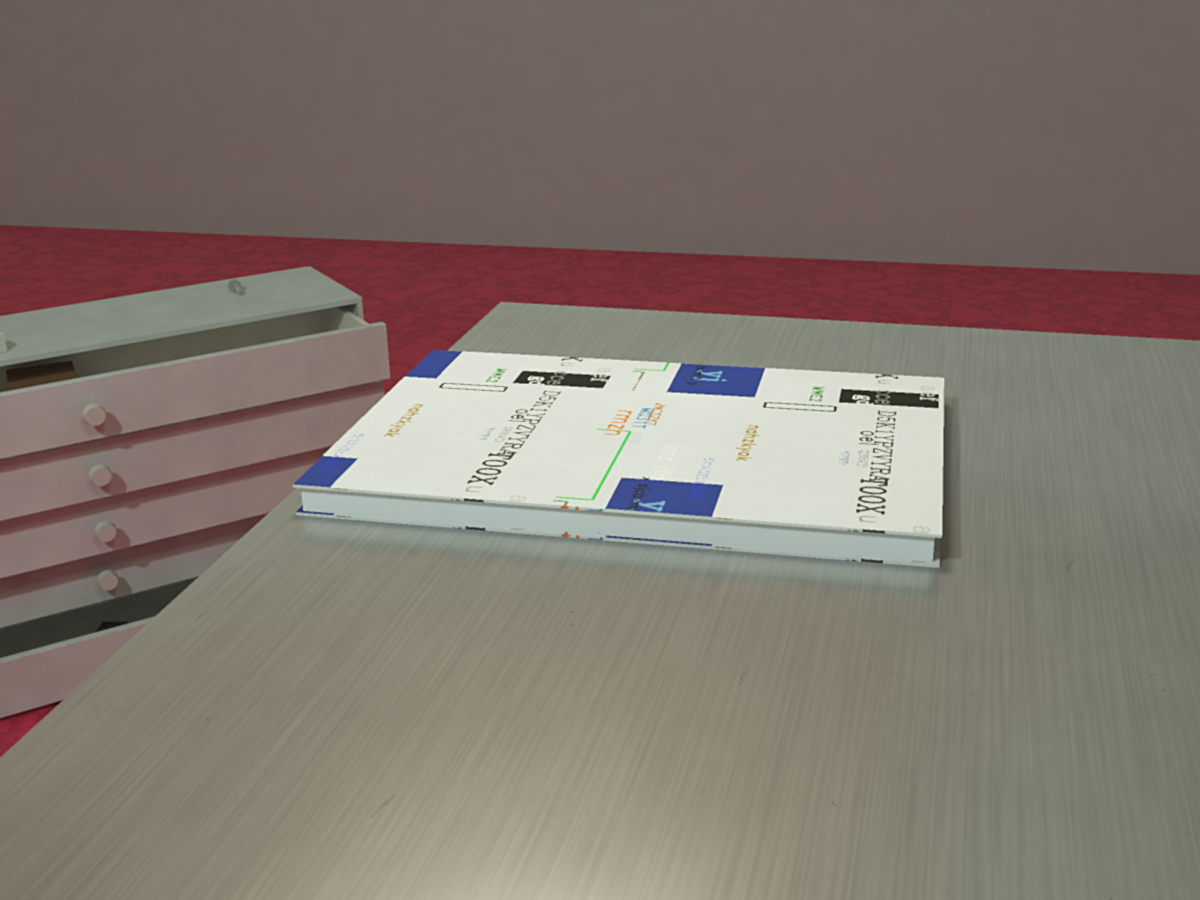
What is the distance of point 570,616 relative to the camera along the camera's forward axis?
39.6 cm

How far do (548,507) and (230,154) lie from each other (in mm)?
4033

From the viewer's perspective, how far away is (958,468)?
0.486m

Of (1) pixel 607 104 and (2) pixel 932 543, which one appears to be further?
(1) pixel 607 104

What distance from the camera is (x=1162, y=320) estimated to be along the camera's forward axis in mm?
3360

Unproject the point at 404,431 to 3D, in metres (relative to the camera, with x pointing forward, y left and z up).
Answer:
(0.498, 0.068, 0.006)

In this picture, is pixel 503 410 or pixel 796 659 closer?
pixel 796 659

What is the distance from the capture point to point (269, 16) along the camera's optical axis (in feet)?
13.247

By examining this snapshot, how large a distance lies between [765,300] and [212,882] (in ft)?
10.980

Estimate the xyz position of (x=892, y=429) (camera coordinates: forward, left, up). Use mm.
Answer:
(491, -100, 7)

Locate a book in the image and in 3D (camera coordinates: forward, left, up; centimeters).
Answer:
(649, 456), at (47.3, -1.6, -0.2)

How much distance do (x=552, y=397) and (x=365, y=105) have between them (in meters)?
3.728

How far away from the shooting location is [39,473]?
1.788 m

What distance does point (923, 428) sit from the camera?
1.613 ft

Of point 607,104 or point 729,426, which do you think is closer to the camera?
point 729,426

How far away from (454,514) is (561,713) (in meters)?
0.114

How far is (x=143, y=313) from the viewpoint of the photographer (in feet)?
6.496

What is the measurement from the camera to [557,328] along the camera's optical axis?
0.640 m
